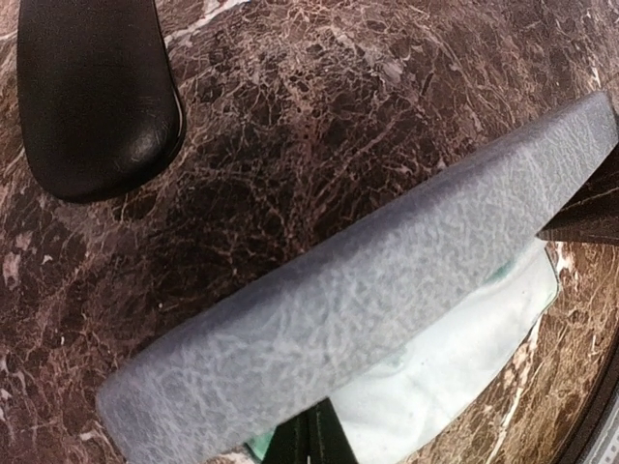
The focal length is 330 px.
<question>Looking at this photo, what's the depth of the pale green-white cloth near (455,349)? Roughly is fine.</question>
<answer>121 mm</answer>
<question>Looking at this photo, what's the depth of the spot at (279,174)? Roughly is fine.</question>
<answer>132 mm</answer>
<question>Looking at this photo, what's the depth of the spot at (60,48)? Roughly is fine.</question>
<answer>88 mm</answer>
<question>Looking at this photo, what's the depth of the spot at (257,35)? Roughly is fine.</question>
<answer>135 mm</answer>
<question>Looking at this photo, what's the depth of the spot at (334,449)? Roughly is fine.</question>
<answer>63 mm</answer>
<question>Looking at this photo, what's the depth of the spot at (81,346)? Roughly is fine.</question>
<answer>113 mm</answer>
